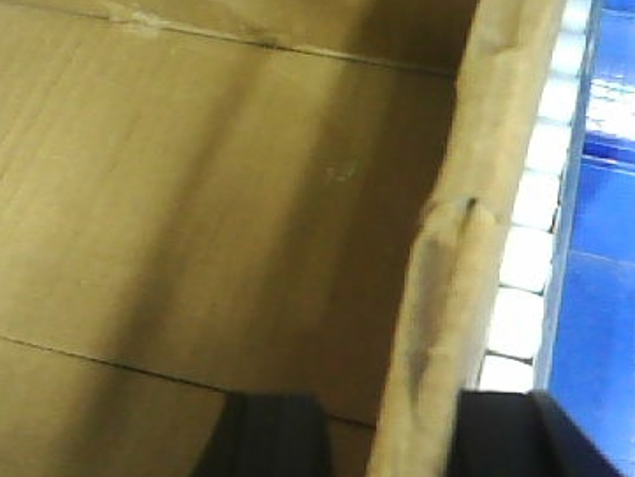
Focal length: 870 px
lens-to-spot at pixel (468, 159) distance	119 mm
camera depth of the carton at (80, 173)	344 mm
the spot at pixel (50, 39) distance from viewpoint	378 mm
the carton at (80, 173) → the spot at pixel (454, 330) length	262 mm
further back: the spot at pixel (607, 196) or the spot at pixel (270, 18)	the spot at pixel (607, 196)
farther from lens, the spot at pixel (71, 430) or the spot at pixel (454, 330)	the spot at pixel (71, 430)
